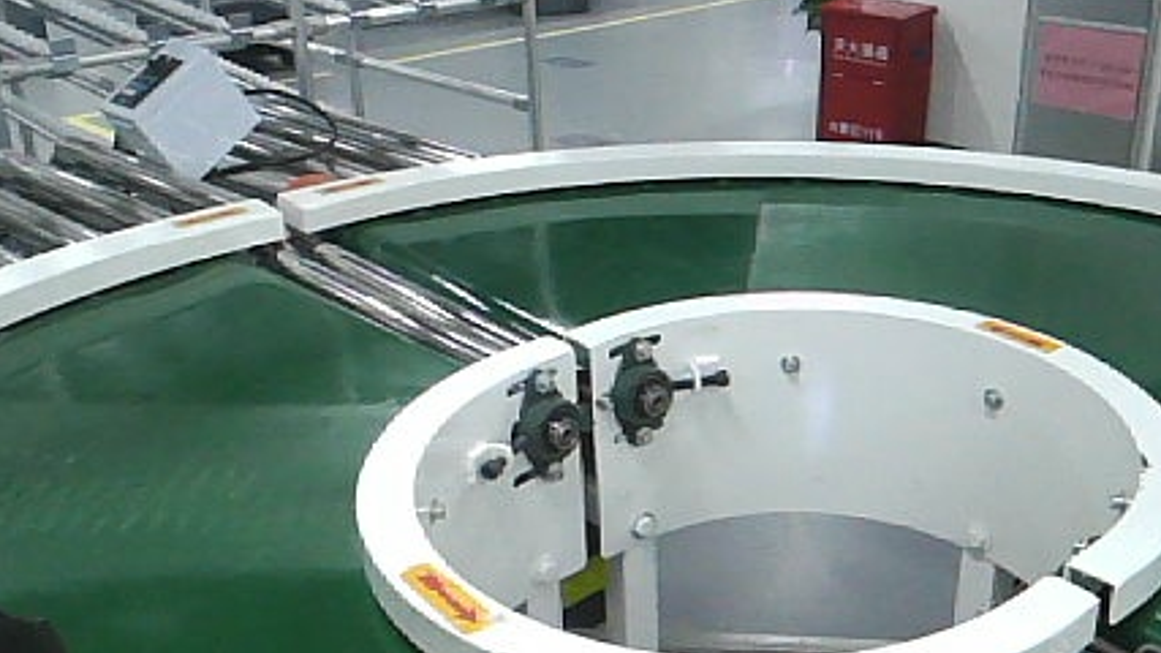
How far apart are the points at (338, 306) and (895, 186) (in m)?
0.739
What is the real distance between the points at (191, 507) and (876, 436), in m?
0.632
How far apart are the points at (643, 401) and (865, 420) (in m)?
0.231
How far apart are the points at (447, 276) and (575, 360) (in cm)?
31.7
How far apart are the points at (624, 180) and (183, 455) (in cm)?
78.5
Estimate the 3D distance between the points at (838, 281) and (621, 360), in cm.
33.7
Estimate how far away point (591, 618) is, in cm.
192.2
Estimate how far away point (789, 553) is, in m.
2.438
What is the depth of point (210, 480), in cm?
106.7
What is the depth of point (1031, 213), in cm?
167.2
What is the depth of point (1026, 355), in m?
1.194
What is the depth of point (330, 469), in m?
1.079
